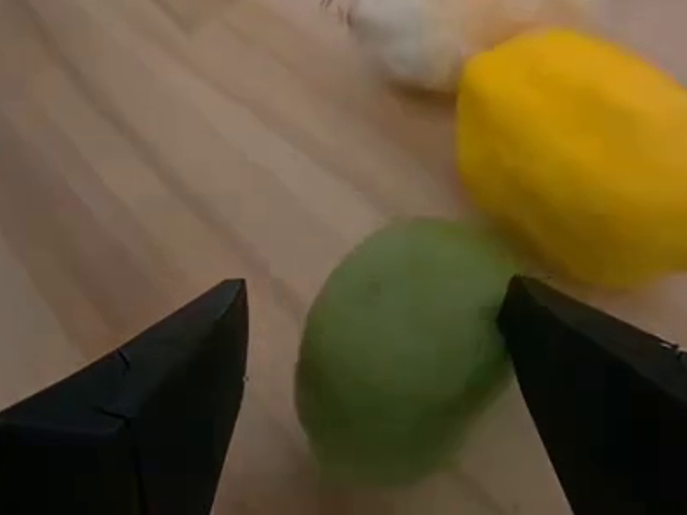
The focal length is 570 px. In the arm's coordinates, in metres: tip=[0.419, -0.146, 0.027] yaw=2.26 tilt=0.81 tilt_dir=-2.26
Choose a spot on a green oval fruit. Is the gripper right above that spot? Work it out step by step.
Green oval fruit: pixel (404, 343)
Where the gripper would land: (388, 306)
Error right in the picture ≈ 0.003 m
Error up in the picture ≈ -0.008 m
Picture right, in the arm's axes = (cos(yaw), sin(yaw)) = (cos(2.26), sin(2.26)) = (-0.636, 0.772)
Picture up, in the arm's axes = (-sin(yaw), cos(yaw)) = (-0.772, -0.636)
Move = error right × picture right + error up × picture up = 0.003 × (-0.636, 0.772) + (-0.008) × (-0.772, -0.636) = (0.004, 0.007) m
Goal = tip + move = (0.419, -0.146) + (0.004, 0.007) = (0.423, -0.139) m
Length of the move = √(0.004² + 0.007²) = 0.008 m
Lined up (within 0.02 m)? 0.008 < 0.02, so yes
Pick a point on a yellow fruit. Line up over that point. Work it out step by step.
Yellow fruit: pixel (595, 150)
Where the gripper would land: (388, 306)
Error right in the picture ≈ 0.042 m
Error up in the picture ≈ 0.028 m
Picture right, in the arm's axes = (cos(yaw), sin(yaw)) = (cos(2.26), sin(2.26)) = (-0.636, 0.772)
Picture up, in the arm's axes = (-sin(yaw), cos(yaw)) = (-0.772, -0.636)
Move = error right × picture right + error up × picture up = 0.042 × (-0.636, 0.772) + 0.028 × (-0.772, -0.636) = (-0.048, 0.015) m
Goal = tip + move = (0.419, -0.146) + (-0.048, 0.015) = (0.371, -0.131) m
Length of the move = √((-0.048)² + 0.015²) = 0.050 m
Lined up already (within 0.02 m)? 0.050 ≥ 0.02, so no
